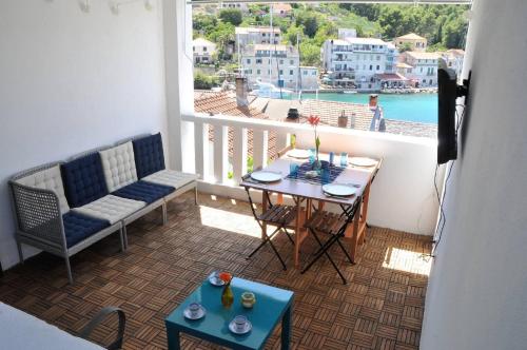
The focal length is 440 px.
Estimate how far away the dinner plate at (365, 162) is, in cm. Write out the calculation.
Edge pixels: (348, 160), (377, 163)
Real span: about 30.8 cm
Span in the image = sqrt((377 - 348)^2 + (163 - 160)^2) = 29 px
Depth = focal length * real span / span in the image = 440 * 30.8 / 29 = 467.3 cm
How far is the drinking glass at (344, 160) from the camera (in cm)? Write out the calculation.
Edge pixels: (344, 152), (343, 167)
Real span: about 16.0 cm
Span in the image = sqrt((344 - 343)^2 + (167 - 152)^2) = 15 px
Depth = focal length * real span / span in the image = 440 * 16.0 / 15 = 469.3 cm
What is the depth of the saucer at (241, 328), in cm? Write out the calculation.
Edge pixels: (228, 327), (252, 327)
Real span: about 13.8 cm
Span in the image = 252 - 228 = 24 px
Depth = focal length * real span / span in the image = 440 * 13.8 / 24 = 253.0 cm
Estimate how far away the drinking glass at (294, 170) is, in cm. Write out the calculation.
Edge pixels: (294, 163), (292, 178)
Real span: about 15.5 cm
Span in the image = sqrt((294 - 292)^2 + (178 - 163)^2) = 15 px
Depth = focal length * real span / span in the image = 440 * 15.5 / 15 = 454.7 cm
